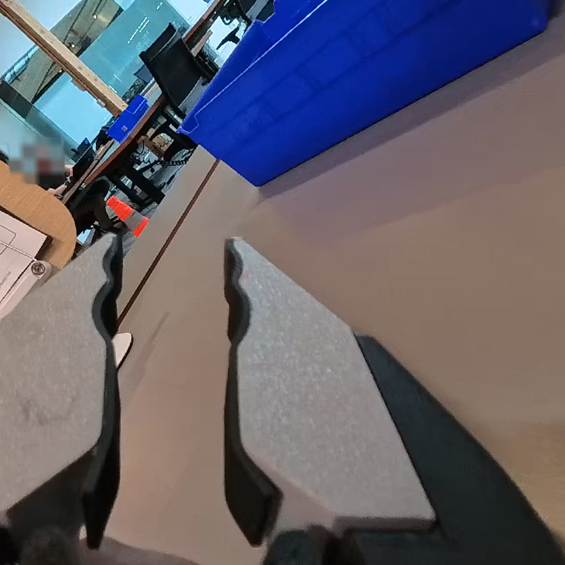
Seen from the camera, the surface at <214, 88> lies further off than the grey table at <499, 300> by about 290 mm.
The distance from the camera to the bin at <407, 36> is 342 mm.
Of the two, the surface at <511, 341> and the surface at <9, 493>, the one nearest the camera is the surface at <9, 493>.
